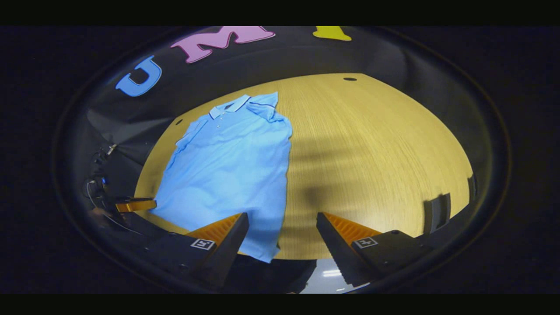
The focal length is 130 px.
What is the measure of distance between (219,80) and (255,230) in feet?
2.343

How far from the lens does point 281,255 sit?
15.4 centimetres

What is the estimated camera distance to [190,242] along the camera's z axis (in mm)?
61

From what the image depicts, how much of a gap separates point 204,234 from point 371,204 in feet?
0.718

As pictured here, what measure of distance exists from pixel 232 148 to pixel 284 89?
318 millimetres

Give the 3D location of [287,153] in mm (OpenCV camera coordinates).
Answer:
(13, -31, 242)

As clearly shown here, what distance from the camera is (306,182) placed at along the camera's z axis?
0.681 feet

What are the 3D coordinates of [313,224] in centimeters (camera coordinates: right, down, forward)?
(4.8, 9.2, 17.1)

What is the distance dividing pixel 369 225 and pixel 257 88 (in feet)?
2.107

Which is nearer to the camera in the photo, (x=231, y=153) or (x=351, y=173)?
(x=351, y=173)

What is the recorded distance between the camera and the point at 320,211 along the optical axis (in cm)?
17.8

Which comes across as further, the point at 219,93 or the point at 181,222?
the point at 219,93

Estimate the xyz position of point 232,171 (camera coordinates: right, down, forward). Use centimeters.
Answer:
(-9.2, 0.8, 24.7)

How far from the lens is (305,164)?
224mm

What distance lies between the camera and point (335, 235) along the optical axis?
9.1 cm

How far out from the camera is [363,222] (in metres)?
0.150

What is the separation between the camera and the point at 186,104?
51.4 centimetres

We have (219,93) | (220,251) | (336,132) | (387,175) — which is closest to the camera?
(220,251)

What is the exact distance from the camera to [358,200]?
0.169 metres

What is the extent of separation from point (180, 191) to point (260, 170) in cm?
21.7

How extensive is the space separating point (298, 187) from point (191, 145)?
1.179 feet

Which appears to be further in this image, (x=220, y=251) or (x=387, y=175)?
(x=387, y=175)

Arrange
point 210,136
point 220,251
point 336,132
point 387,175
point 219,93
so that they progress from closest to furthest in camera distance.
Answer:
point 220,251 < point 387,175 < point 336,132 < point 210,136 < point 219,93
